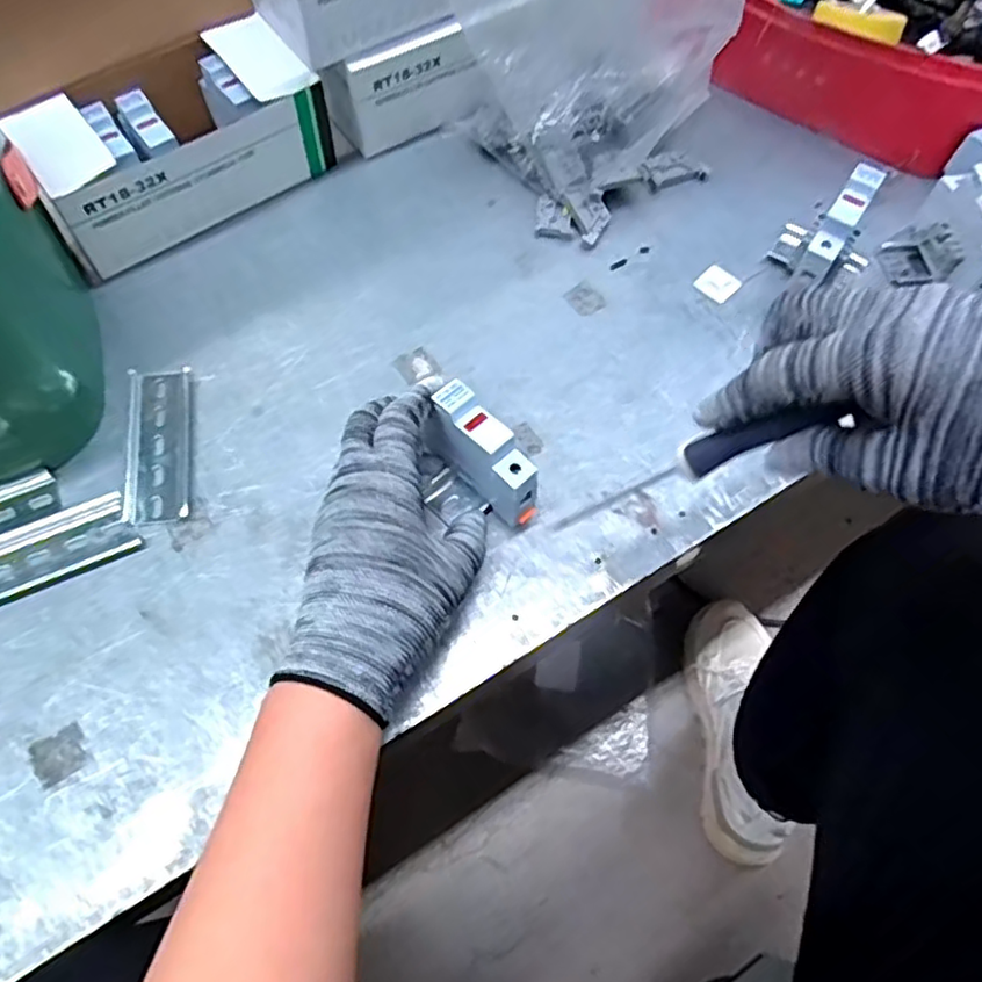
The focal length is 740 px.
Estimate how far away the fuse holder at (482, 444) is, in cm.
39.5
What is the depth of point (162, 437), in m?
0.436
